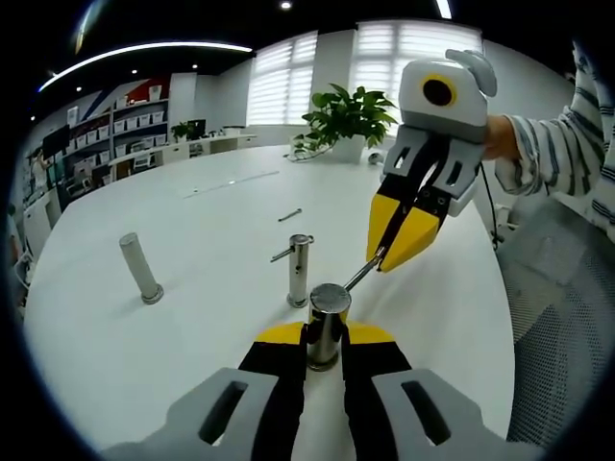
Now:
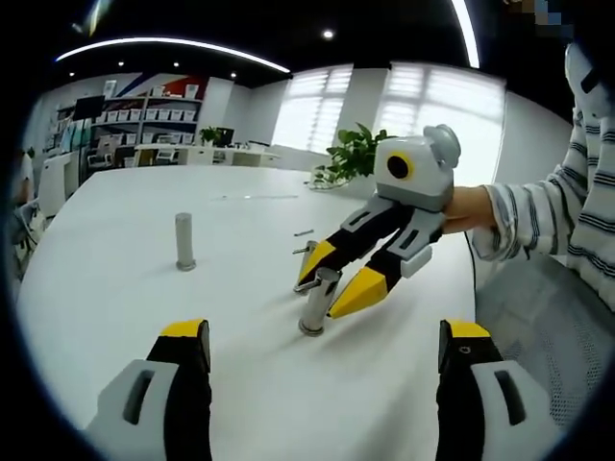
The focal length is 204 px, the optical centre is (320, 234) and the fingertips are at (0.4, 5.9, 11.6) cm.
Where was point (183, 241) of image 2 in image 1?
[137, 267]
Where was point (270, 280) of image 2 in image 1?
[256, 290]
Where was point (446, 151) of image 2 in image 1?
[483, 75]
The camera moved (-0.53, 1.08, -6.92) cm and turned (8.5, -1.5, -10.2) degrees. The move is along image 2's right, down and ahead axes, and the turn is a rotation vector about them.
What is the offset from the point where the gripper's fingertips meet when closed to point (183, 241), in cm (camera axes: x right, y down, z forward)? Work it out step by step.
In image 1: (137, 267)
Lens distortion: too large to triangulate
Depth by eye ~ 18.7 cm
Right of the camera ~ -15.1 cm
Down from the camera ~ 0.8 cm
From the fingertips = (right, down, depth) - fingertips = (-15.1, 0.8, 18.7) - (0.4, 5.9, 11.6) = (-15.5, -5.1, 7.1) cm
Would the fingertips close on that exact spot? no
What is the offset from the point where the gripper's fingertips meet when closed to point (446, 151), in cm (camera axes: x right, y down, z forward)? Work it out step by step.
In image 1: (483, 75)
Lens distortion: too large to triangulate
Depth by eye ~ 14.5 cm
Right of the camera ~ 11.1 cm
Down from the camera ~ -7.4 cm
From the fingertips = (right, down, depth) - fingertips = (11.1, -7.4, 14.5) - (0.4, 5.9, 11.6) = (10.7, -13.3, 2.9) cm
Would the fingertips close on that exact spot? no
